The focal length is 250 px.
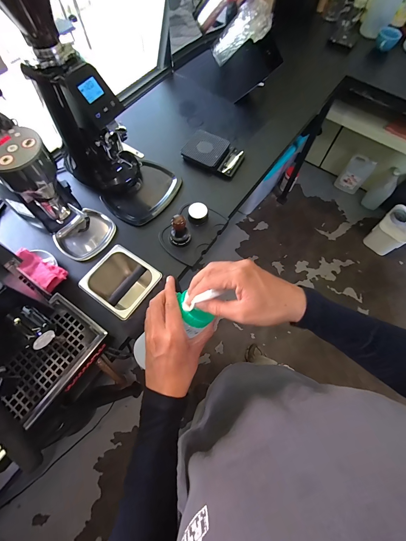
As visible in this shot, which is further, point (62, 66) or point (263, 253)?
point (263, 253)

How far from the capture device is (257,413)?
0.323m

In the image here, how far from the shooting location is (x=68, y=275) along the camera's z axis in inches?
27.17

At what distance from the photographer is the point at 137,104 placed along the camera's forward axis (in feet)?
3.440

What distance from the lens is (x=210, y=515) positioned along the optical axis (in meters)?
0.203

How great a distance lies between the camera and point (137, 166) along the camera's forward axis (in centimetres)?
82.0

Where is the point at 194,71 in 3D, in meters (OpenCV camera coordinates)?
(-0.036, -0.815, 1.017)

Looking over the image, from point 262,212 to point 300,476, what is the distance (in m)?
1.830

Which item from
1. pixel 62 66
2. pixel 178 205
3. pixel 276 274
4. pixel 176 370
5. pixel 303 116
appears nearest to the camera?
pixel 176 370

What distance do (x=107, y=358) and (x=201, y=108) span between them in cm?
95.4

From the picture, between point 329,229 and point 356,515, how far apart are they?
77.65 inches

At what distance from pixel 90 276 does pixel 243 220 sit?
1.382m

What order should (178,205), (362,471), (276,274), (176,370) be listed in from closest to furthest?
(362,471) < (176,370) < (178,205) < (276,274)

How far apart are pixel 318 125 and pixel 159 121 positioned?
94.0cm

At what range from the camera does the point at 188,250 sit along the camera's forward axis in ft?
2.433

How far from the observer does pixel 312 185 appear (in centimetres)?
196.2

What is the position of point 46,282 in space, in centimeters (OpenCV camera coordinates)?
(-40.6, 3.1, 64.7)

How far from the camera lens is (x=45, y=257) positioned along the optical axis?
27.60 inches

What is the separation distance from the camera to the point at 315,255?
5.801ft

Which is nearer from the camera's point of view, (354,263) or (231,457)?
(231,457)

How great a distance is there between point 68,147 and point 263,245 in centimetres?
138.1

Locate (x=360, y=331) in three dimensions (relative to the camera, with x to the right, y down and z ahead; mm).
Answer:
(203, 79, 321)

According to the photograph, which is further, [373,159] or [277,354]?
[373,159]
